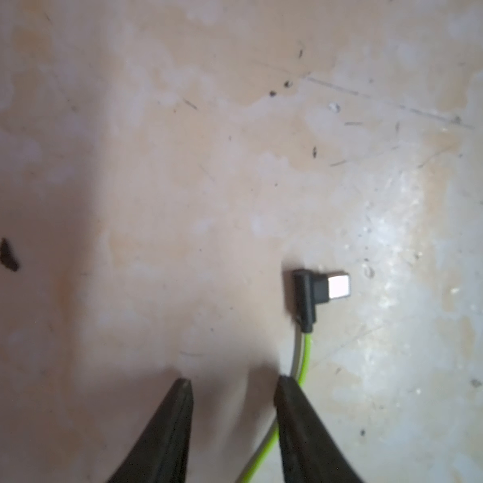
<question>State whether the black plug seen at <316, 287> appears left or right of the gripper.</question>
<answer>The answer is right.</answer>
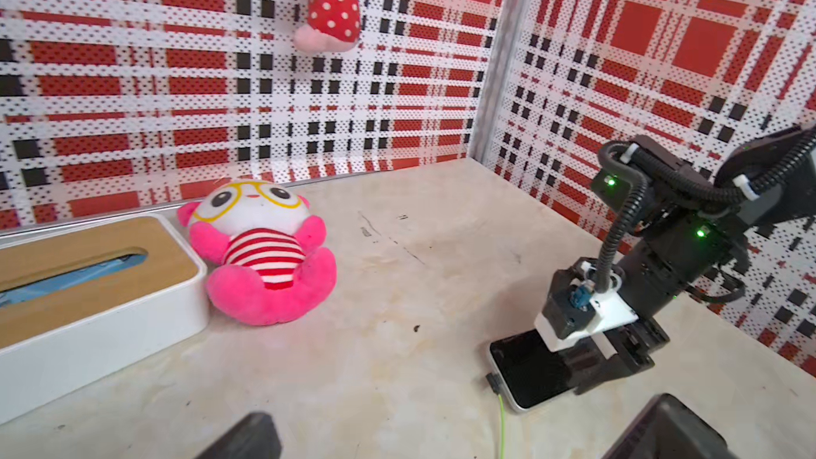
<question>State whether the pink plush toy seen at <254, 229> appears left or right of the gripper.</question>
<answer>The answer is left.</answer>
